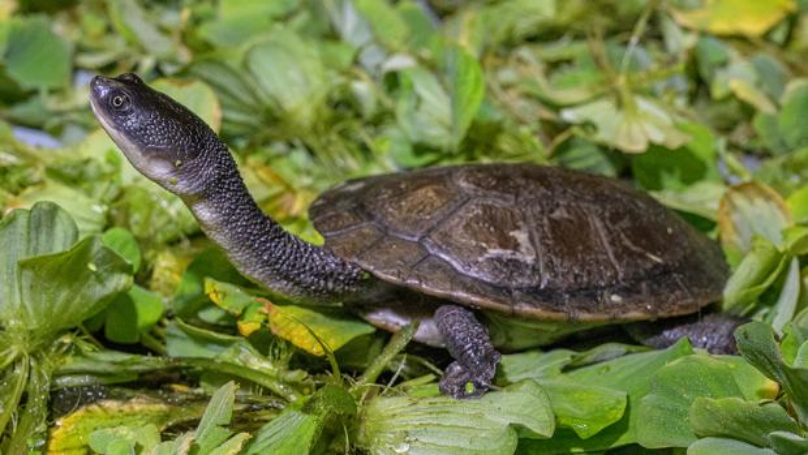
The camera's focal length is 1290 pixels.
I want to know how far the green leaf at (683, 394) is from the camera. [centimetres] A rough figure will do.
55 centimetres
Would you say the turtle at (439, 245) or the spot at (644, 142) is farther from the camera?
the spot at (644, 142)
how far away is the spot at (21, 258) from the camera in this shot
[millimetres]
567 millimetres
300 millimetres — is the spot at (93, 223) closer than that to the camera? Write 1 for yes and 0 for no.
0
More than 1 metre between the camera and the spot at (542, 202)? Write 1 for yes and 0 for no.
0
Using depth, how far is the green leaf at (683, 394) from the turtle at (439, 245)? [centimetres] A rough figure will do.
13 centimetres
